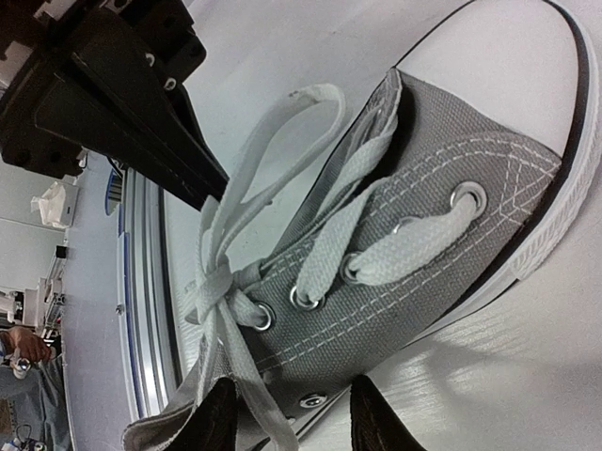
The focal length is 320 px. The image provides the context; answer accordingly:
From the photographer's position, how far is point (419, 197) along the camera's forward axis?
74 millimetres

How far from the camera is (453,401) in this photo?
0.10m

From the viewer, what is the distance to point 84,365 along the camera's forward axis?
40.9 cm

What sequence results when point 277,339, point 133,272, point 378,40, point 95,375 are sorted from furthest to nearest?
point 95,375 > point 133,272 > point 378,40 > point 277,339

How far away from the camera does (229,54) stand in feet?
0.89

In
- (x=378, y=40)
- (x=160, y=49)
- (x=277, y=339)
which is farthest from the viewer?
(x=378, y=40)

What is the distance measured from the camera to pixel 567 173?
6.4cm

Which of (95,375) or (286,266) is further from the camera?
(95,375)

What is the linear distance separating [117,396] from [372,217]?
0.36 m

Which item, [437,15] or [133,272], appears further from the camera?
[133,272]

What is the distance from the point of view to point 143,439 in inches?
4.50

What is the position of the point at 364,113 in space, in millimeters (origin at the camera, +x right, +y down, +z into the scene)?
(23, -37, 101)

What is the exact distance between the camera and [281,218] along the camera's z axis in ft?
0.59

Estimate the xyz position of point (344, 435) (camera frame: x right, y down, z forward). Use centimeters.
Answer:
(2.3, 9.6, 12.6)

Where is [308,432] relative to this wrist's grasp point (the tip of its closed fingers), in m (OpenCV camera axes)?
(0.005, 0.051, 0.045)

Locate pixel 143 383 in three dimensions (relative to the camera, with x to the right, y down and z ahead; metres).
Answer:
(-0.133, 0.139, 0.241)

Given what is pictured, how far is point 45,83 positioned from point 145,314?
22.1cm

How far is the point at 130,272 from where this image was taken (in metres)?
0.29

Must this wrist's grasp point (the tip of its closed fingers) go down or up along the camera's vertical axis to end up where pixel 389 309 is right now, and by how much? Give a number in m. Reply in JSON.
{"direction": "up", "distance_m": 0.030}

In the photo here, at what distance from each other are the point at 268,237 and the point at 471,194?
0.13 meters

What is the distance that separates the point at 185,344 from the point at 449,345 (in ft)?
0.62

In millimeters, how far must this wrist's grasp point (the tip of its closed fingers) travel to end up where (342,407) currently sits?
52

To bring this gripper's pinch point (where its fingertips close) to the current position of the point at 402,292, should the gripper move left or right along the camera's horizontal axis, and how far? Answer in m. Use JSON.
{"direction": "right", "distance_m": 0.025}

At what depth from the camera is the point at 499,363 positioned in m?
0.09

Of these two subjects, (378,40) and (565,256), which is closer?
(565,256)

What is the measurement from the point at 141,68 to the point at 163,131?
2.4cm

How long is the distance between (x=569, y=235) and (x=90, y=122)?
6.57 inches
